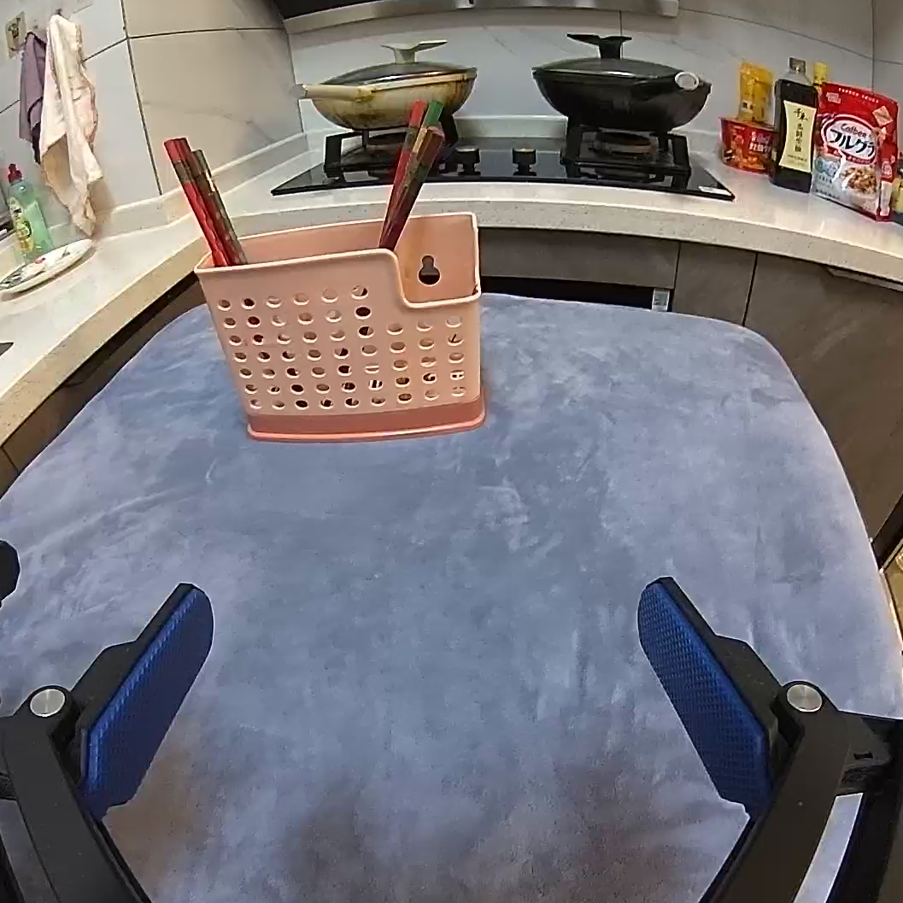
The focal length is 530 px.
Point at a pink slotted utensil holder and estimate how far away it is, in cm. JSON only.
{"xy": [345, 339], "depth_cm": 34.1}
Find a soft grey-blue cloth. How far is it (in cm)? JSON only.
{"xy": [425, 756], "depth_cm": 22.0}
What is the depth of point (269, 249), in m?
0.36
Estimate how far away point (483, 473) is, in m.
0.36
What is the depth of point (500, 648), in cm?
26.1
